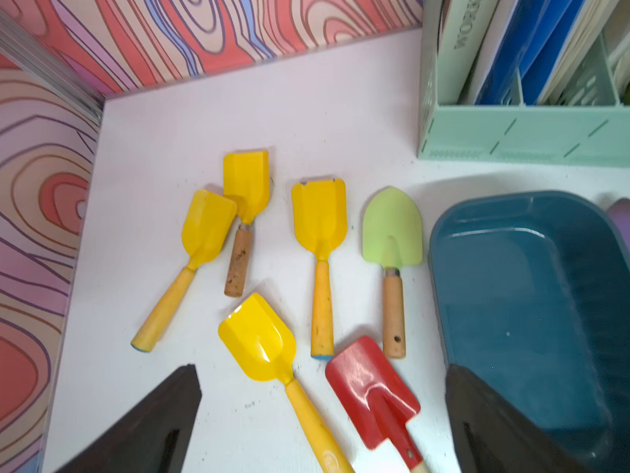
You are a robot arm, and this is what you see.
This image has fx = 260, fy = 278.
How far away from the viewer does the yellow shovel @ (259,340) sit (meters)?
0.31 m
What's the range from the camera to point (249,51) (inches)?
18 in
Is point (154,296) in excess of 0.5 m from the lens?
no
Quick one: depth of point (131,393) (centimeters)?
33 cm
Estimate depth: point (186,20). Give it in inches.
16 in
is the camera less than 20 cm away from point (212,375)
no
